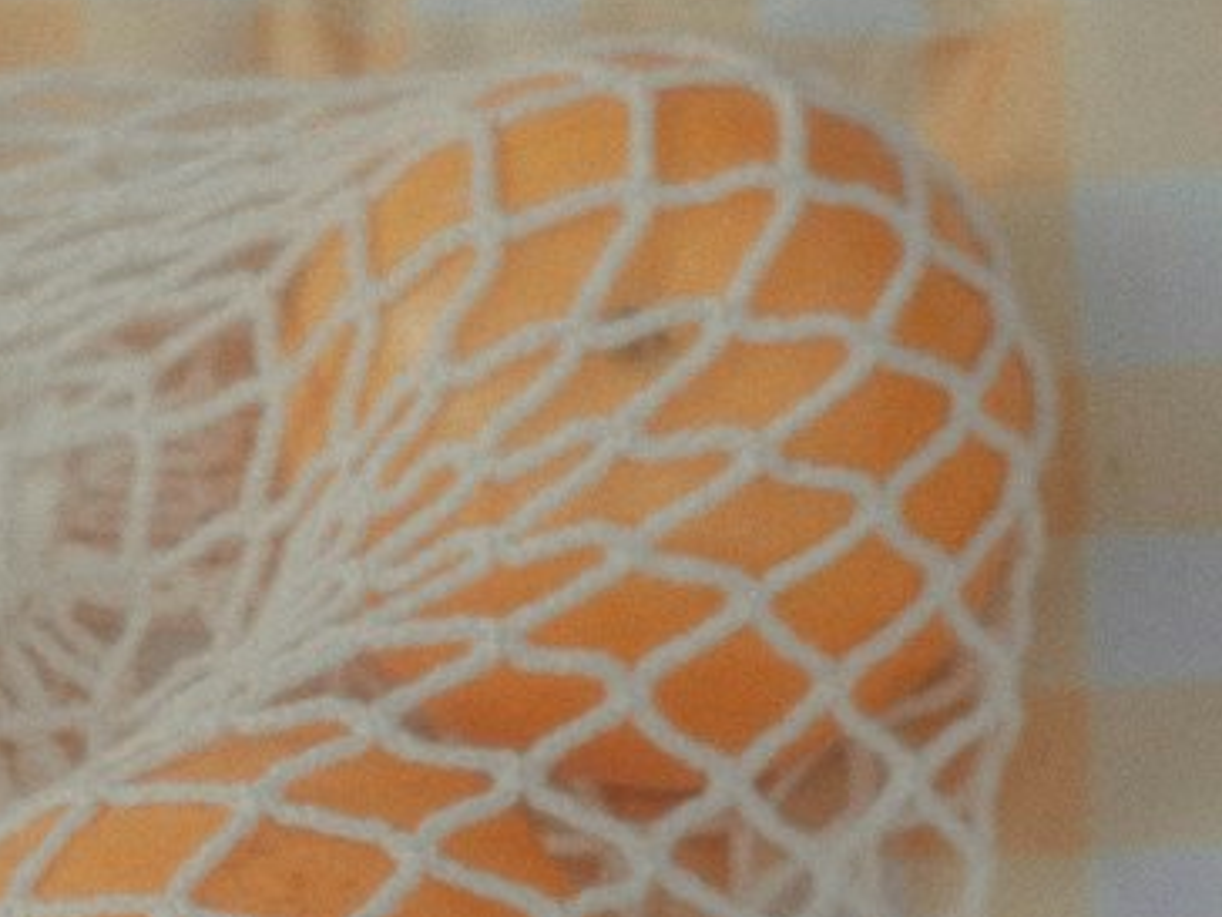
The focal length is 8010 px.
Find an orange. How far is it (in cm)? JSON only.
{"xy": [683, 408], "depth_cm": 78.6}
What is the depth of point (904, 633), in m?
0.795
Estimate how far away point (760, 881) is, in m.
0.806
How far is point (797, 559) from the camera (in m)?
0.786
